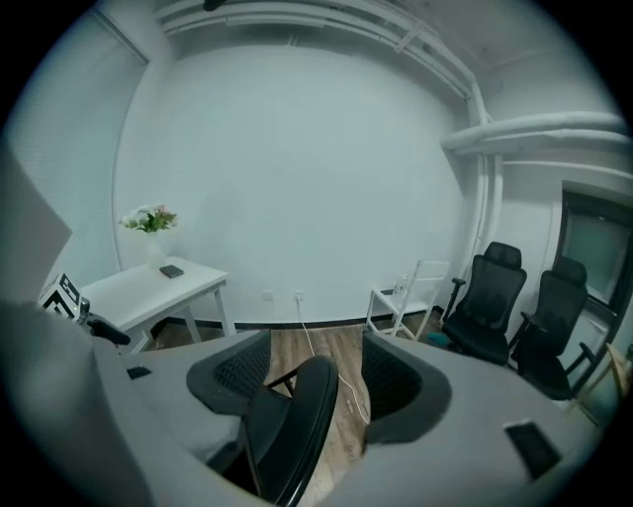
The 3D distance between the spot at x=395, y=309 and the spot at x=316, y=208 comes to 98.2 centimetres.
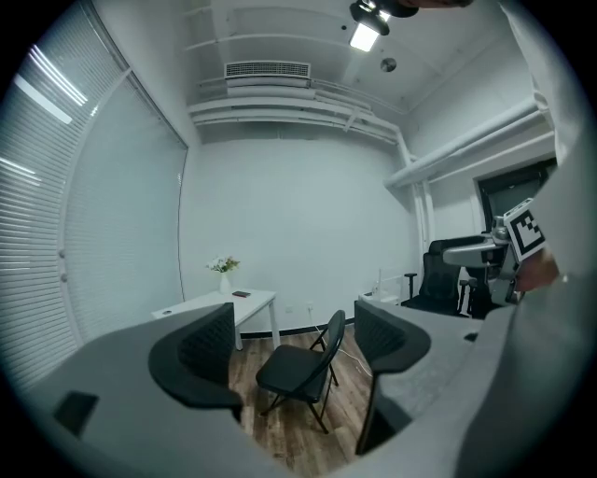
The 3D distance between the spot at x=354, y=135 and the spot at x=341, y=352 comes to 307.8 centimetres.
